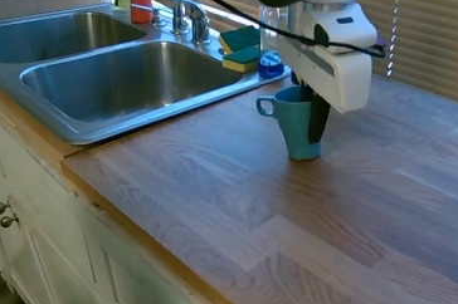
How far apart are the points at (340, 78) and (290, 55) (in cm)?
14.8
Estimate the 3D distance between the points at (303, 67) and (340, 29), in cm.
11.3
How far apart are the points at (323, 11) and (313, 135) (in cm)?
19.6
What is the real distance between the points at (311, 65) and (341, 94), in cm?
8.4
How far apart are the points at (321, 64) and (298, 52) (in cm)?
6.0
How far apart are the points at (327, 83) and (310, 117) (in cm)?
9.6
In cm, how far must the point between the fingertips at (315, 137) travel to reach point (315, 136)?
1.5
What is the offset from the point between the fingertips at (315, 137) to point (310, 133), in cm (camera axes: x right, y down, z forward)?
-0.8, -0.5, -1.5
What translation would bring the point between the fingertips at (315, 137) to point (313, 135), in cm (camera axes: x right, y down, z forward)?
-0.3, -0.3, -1.8
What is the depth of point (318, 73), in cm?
64.1
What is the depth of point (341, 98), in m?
0.598
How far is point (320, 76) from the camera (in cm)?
64.0
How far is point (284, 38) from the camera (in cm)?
71.1
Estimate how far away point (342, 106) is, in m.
0.603
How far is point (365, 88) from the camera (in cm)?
59.9
